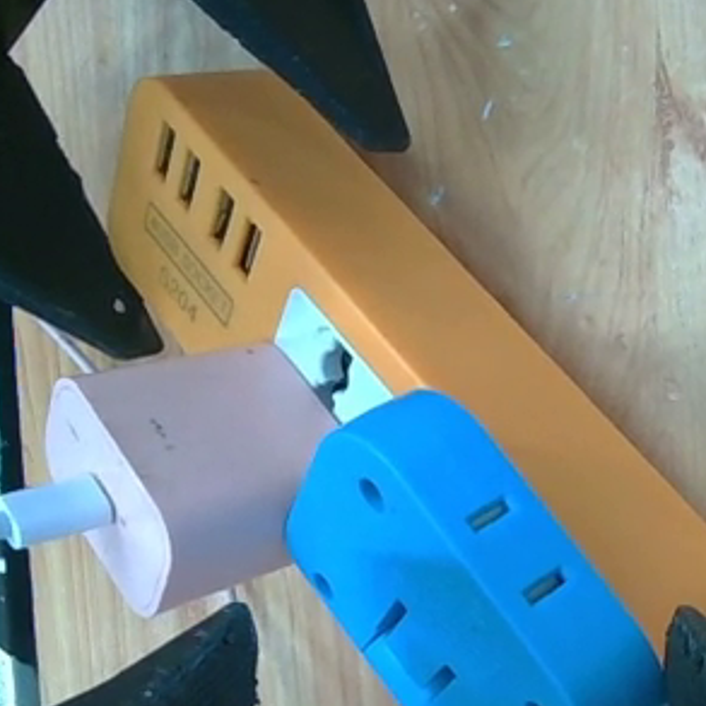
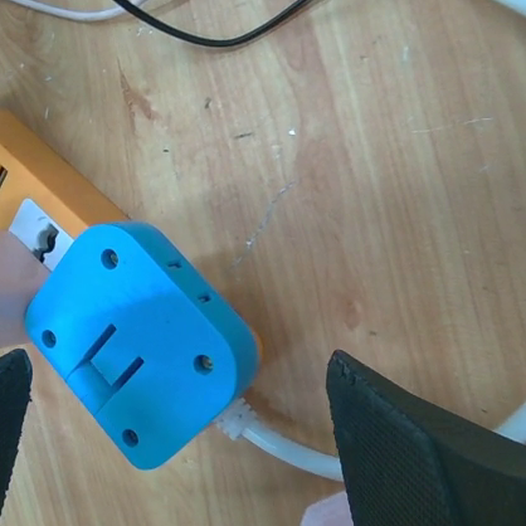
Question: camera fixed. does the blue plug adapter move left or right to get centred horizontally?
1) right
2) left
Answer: 1)

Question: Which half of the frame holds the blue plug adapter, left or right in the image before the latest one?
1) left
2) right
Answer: 2)

